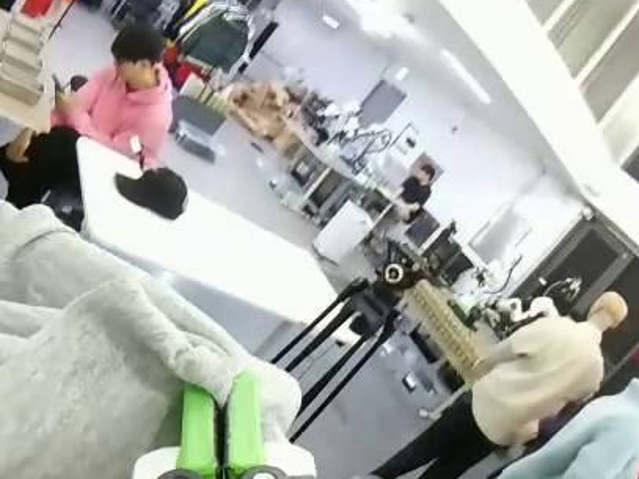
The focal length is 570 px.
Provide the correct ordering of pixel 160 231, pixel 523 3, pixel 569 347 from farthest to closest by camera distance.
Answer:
1. pixel 523 3
2. pixel 569 347
3. pixel 160 231

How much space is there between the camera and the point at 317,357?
147.57 inches

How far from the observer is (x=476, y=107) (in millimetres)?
6397

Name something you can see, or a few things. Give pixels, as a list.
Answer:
- grey cloth [16, 412]

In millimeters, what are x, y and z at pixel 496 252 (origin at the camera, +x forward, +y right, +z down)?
(6288, 2022, 125)

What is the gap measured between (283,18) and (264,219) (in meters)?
3.36

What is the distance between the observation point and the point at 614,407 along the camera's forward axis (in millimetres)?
1558

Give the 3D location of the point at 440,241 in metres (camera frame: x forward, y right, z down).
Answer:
(5.841, 1.257, 0.009)

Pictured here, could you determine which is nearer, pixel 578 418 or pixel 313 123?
pixel 578 418

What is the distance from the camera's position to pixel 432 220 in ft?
19.91

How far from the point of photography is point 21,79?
1.66 meters

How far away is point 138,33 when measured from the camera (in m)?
2.10

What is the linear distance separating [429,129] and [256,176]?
226.7 cm

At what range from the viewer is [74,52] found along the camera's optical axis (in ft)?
16.34

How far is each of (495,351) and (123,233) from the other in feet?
5.97

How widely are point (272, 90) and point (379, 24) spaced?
1.66 m

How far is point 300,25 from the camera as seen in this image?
6.85m

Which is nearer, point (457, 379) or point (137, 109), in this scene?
point (137, 109)
